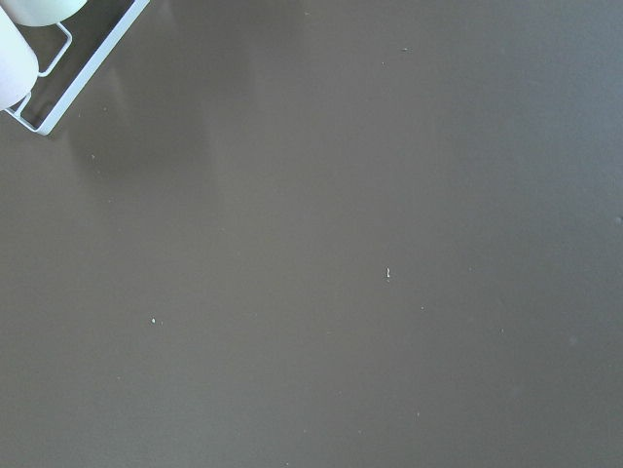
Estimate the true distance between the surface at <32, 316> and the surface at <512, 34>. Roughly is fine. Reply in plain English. Best guess: 0.49 m.
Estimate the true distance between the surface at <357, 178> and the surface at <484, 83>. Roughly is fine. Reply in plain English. Best guess: 0.14 m.
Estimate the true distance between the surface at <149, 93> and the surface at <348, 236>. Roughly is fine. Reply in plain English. Best guess: 0.21 m.
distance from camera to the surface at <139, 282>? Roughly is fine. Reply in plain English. It's roughly 0.40 m from the lens.
